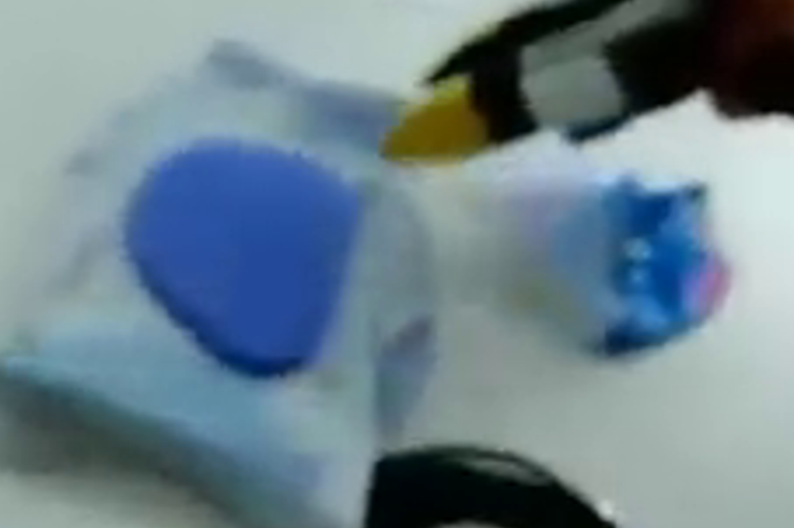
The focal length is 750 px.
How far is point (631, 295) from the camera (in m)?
0.303
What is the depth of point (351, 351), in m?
0.229
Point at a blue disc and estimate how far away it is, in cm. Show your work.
Position in the image: (236, 229)
Edges: (126, 215), (345, 288)
Apparent span = sqrt((345 - 126)^2 + (288 - 215)^2) = 231 px
True span ≈ 7.3 cm
Depth = focal length * true span / apparent span = 750 * 7.3 / 231 = 23.7 cm
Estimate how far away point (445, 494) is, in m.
0.202
